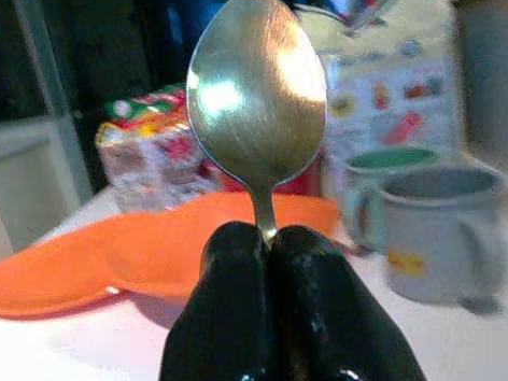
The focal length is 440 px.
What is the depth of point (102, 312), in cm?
39.2
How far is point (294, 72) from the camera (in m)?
0.123
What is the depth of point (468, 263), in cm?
30.0
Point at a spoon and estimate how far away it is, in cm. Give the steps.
Location: (255, 92)
Opposite edges: (206, 26), (309, 163)
Span in pixels = √((309 − 206)² + (163 − 26)²) = 171 px
Physical span ≈ 5.1 cm
Distance from the camera = focal length × physical span ÷ span in pixels = 440 × 5.1 ÷ 171 = 13.1 cm
